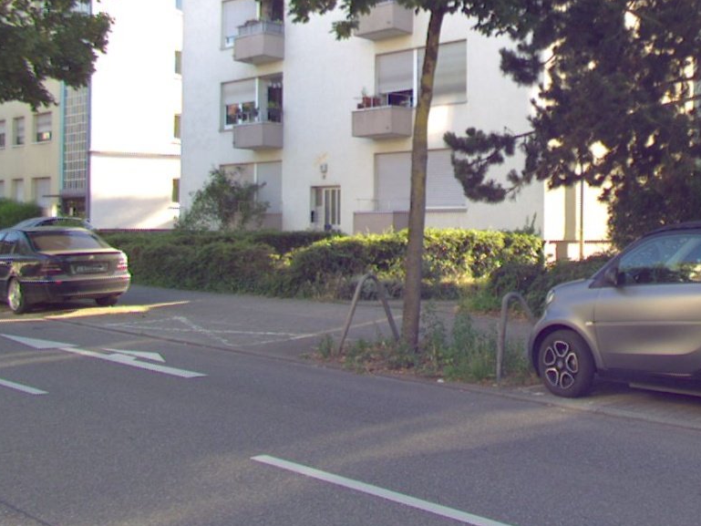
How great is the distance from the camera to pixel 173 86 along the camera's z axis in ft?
132

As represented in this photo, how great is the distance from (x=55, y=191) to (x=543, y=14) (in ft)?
107

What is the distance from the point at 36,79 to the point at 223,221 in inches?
427

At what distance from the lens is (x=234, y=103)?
3166 centimetres

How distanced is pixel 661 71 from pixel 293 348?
6.50 m

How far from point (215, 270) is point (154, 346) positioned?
23.6 ft

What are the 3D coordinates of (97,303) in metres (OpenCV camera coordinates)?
(-4.39, 0.65, 16.76)

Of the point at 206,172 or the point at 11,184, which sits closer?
the point at 206,172

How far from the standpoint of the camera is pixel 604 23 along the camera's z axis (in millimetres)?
11099

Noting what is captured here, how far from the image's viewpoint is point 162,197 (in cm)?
4002

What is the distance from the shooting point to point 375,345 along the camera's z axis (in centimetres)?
1063

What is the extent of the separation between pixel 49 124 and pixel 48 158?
4.97ft

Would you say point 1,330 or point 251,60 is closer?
point 1,330

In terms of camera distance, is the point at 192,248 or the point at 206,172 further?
the point at 206,172

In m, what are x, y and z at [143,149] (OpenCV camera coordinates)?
(-8.60, -4.67, 39.39)

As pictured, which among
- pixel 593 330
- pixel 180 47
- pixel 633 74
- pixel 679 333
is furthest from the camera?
pixel 180 47

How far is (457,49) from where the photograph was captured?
23963 mm

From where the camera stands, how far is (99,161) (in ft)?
125

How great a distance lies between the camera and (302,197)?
2888cm

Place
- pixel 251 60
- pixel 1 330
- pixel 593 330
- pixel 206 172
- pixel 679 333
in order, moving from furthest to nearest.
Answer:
pixel 206 172 > pixel 251 60 > pixel 1 330 > pixel 593 330 > pixel 679 333

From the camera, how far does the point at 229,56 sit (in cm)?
3169

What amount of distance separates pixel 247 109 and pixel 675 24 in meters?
24.4

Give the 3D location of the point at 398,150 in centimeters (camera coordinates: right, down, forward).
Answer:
(139, -307, 2554)
